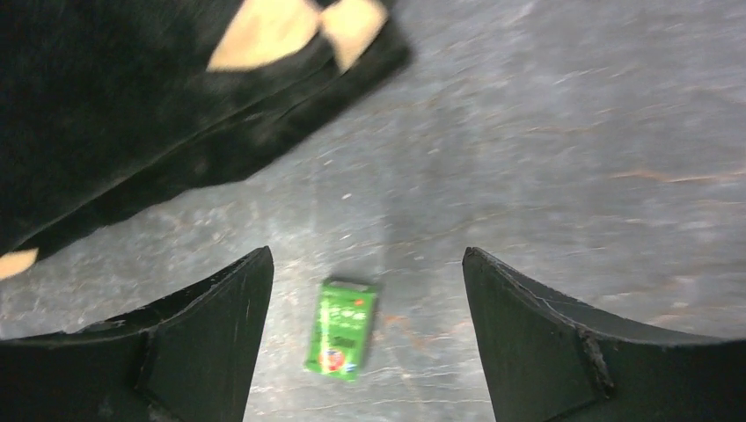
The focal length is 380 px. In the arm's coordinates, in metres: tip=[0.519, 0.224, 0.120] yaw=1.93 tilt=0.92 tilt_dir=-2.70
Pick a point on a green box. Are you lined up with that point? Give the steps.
Green box: at (346, 309)
Spot straight below the gripper: (384, 242)
Offset right in the image ≈ -0.022 m
Offset up in the image ≈ -0.042 m
Image right, in the arm's axes = (cos(yaw), sin(yaw)) = (cos(1.93), sin(1.93)) = (-0.352, 0.936)
Image up, in the arm's axes = (-sin(yaw), cos(yaw)) = (-0.936, -0.352)
Move = offset right × image right + offset up × image up = -0.022 × (-0.352, 0.936) + (-0.042) × (-0.936, -0.352) = (0.047, -0.006) m
Target = tip + move = (0.519, 0.224) + (0.047, -0.006) = (0.566, 0.218) m
Distance to move = √(0.047² + (-0.006)²) = 0.047 m
Lined up (within 0.02 m)? 0.047 ≥ 0.02, so no
